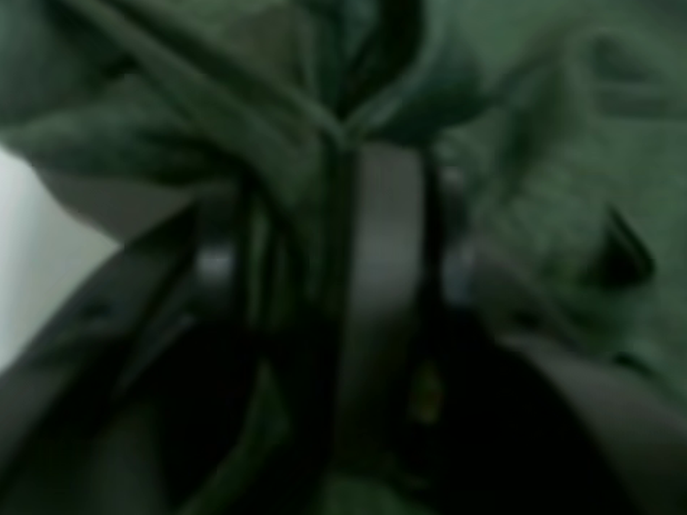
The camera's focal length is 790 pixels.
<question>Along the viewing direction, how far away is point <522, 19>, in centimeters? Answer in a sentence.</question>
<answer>Point <522, 19> is at a depth of 19.4 cm.</answer>
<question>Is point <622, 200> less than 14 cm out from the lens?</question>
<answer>No</answer>
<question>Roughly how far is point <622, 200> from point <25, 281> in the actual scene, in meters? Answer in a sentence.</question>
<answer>Measured in 3D, the distance from point <622, 200> to point <25, 281> is 0.139 m.</answer>
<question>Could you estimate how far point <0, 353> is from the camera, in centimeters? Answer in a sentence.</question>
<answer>The camera sees point <0, 353> at a depth of 16.2 cm.</answer>
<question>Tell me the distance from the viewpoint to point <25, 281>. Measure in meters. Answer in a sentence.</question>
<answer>The camera sees point <25, 281> at a depth of 0.163 m.</answer>
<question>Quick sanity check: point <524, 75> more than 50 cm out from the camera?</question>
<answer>No</answer>
